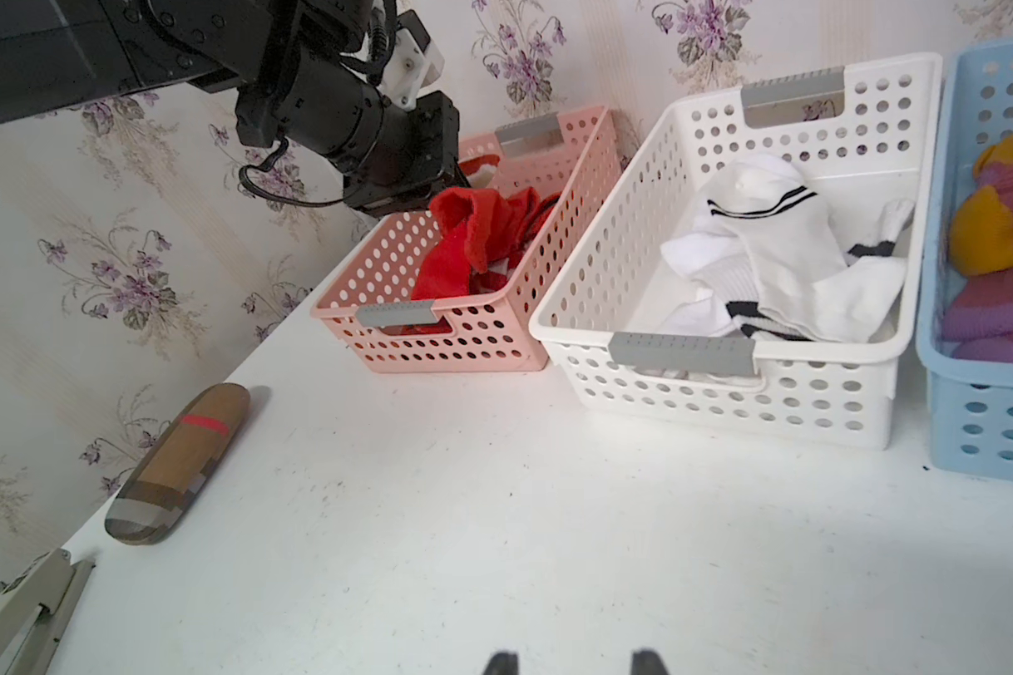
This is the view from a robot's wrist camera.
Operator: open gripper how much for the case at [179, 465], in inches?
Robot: That'd be about 2.3 in.
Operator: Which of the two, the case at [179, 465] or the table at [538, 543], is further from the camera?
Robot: The case is the farther one.
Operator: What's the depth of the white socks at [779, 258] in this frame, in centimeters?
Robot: About 34.3 cm.
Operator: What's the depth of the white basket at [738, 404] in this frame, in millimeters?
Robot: 317 mm from the camera.
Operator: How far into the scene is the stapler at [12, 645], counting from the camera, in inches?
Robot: Close to 16.5 in.
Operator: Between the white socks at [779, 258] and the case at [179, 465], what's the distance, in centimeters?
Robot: Somewhere around 52.3 cm.
